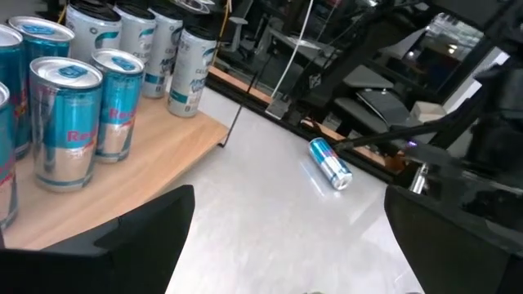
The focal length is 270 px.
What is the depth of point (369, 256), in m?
0.485
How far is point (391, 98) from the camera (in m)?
1.282
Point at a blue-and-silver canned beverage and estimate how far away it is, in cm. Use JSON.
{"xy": [120, 65], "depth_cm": 28.0}
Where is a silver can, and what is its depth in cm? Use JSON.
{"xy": [169, 23], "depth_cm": 42.6}
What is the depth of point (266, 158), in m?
0.597
